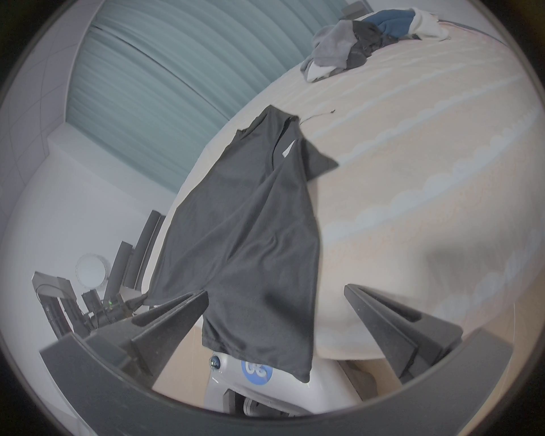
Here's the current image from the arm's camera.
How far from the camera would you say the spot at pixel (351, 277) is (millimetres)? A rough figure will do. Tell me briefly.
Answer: It's 89 mm away.
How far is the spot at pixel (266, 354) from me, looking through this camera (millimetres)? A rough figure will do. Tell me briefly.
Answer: Somewhere near 95 mm.
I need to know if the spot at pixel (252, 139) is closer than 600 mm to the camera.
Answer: yep
